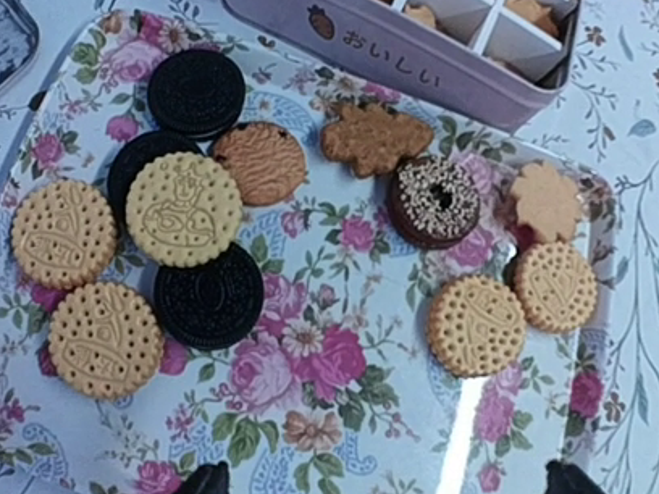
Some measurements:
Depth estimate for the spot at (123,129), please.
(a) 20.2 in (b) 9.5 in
b
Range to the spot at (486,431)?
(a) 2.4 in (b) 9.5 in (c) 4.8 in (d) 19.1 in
b
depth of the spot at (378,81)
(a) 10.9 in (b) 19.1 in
a
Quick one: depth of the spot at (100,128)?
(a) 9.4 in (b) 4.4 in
a
